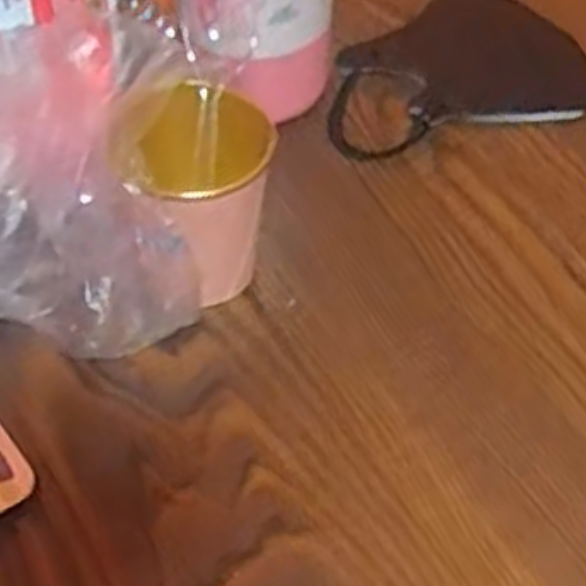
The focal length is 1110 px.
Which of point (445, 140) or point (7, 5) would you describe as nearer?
point (7, 5)

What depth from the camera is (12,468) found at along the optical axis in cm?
42.9

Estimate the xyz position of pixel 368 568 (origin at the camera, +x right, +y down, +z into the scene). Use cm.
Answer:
(2.8, 10.3, 40.7)

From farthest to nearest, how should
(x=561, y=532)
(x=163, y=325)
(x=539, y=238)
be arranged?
(x=539, y=238), (x=163, y=325), (x=561, y=532)

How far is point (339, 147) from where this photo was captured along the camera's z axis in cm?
56.6

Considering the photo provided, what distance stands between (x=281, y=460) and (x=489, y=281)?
136mm

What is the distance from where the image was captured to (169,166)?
457 millimetres

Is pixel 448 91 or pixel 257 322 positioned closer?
pixel 257 322

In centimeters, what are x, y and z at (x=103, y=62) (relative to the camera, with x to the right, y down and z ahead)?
(-8.4, -10.2, 50.5)

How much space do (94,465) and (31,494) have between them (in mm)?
27

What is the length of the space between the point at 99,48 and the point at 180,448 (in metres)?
0.186

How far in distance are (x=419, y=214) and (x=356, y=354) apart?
89 mm

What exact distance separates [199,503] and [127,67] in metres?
0.200

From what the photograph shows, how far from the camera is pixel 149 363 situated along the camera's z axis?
0.477m

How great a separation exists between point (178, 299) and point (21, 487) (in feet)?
0.331

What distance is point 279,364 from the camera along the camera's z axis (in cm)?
47.8

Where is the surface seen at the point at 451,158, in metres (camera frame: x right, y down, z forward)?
(0.078, -0.066, 0.556)

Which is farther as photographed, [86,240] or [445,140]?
[445,140]

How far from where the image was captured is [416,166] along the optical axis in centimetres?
55.9

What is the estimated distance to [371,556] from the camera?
0.411m

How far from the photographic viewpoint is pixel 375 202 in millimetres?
543

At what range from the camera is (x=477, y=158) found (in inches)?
21.91

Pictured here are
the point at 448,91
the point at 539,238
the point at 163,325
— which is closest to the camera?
the point at 163,325
